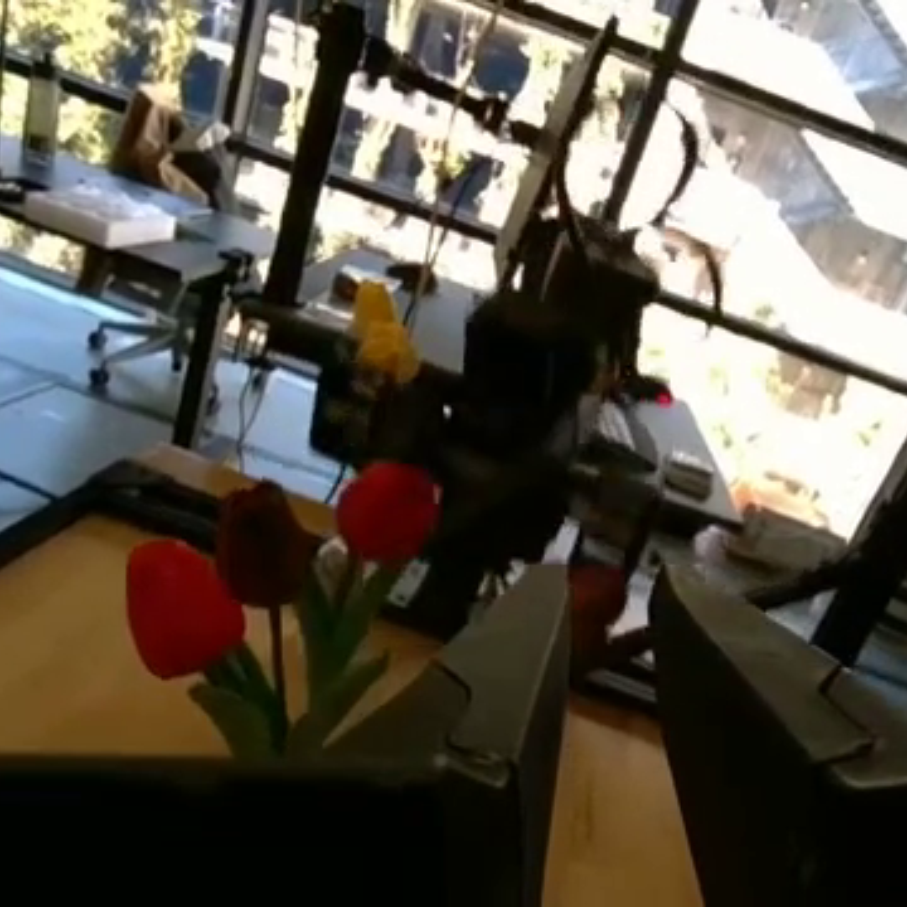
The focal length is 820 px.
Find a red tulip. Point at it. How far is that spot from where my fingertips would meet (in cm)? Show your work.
Where the fingertips would meet: at (607, 604), depth ≈ 11.0 cm
Red tulip: at (185, 616), depth ≈ 25.7 cm
Forward = object depth - fingertip depth = 25.7 - 11.0 = 14.7 cm
Right of the fingertips ≈ -12.0 cm
Down from the fingertips ≈ 3.0 cm
Straight-line distance = √(forward² + right² + down²) = √(14.7² + (-12.0)² + 3.0²) = 19.2 cm
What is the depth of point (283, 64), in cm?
323.1
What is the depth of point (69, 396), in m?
2.756
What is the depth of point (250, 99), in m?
3.291
